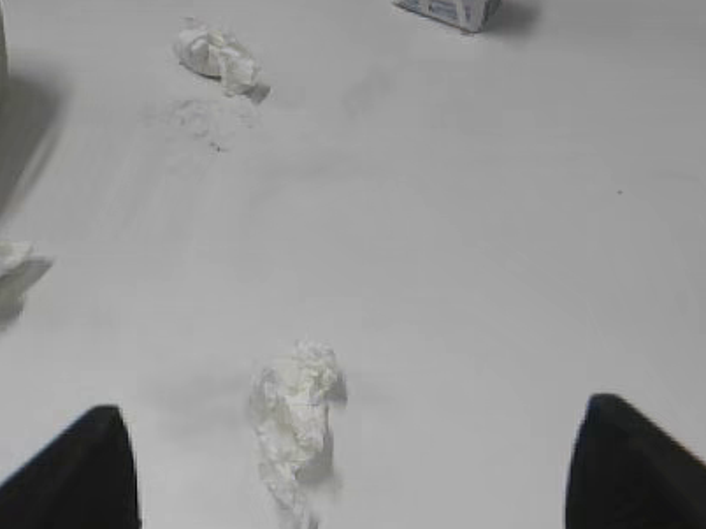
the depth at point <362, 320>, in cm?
39.7cm
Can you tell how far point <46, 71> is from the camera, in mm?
515mm
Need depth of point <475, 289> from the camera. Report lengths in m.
0.408m
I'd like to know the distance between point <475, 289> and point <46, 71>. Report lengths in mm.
289mm
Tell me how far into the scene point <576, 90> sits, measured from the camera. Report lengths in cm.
49.7cm
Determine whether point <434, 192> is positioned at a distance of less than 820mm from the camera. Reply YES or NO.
YES
